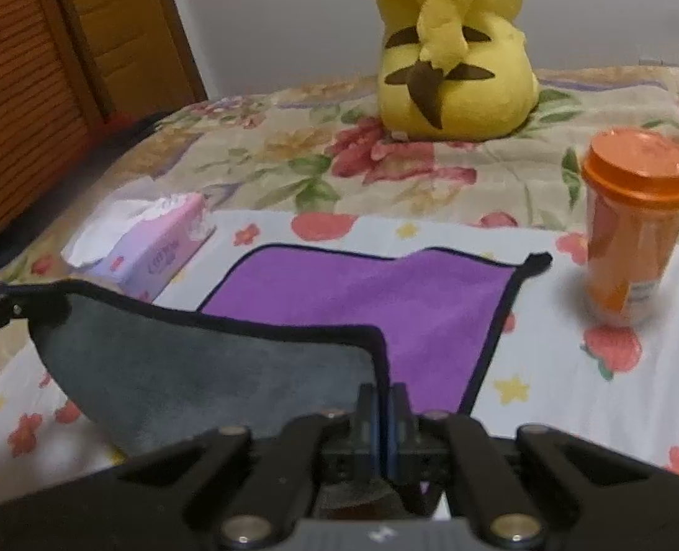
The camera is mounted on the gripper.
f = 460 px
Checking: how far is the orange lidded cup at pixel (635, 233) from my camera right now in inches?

9.4 inches

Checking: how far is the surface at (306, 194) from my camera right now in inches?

24.1 inches

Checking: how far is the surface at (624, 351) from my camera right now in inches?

11.0 inches

